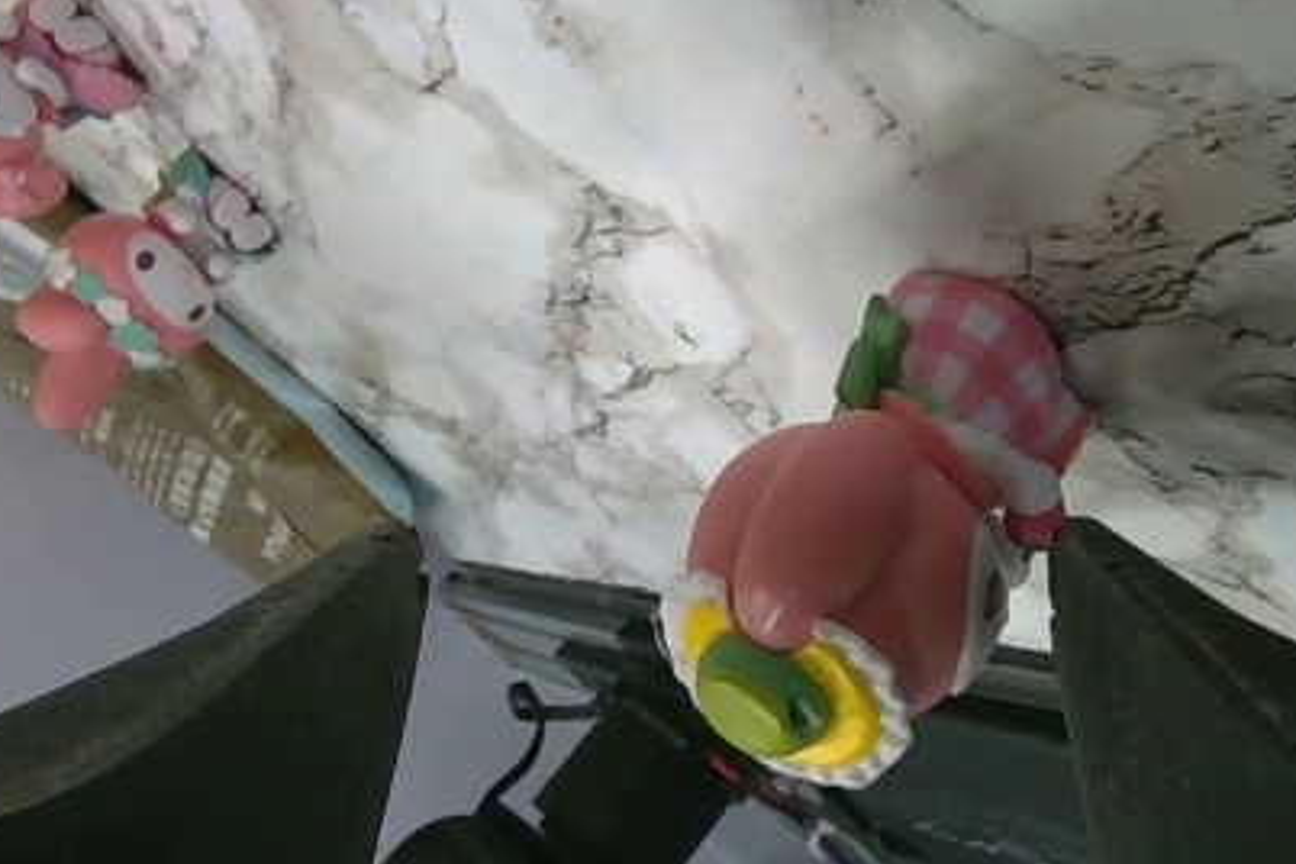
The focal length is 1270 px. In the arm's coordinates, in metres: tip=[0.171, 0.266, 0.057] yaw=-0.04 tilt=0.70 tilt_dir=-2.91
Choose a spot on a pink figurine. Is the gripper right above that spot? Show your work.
Pink figurine: at (859, 546)
Where the gripper would land: (860, 405)
Offset right in the picture ≈ 0.015 m
Offset up in the picture ≈ 0.013 m, ignoring height (the point only appears below the landing spot because of the viewpoint)
Picture right, in the arm's axes = (cos(yaw), sin(yaw)) = (cos(-0.04), sin(-0.04)) = (0.999, -0.040)
Picture up, in the arm's axes = (-sin(yaw), cos(yaw)) = (0.040, 0.999)
Move = offset right * picture right + offset up * picture up = 0.015 * (0.999, -0.040) + 0.013 * (0.040, 0.999) = (0.016, 0.012) m
New position = tip + move = (0.171, 0.266) + (0.016, 0.012) = (0.187, 0.278) m
Distance to move = sqrt(0.016^2 + 0.012^2) = 0.02000 m
Lined up (within 0.02 m)? 0.02000 >= 0.02, so no
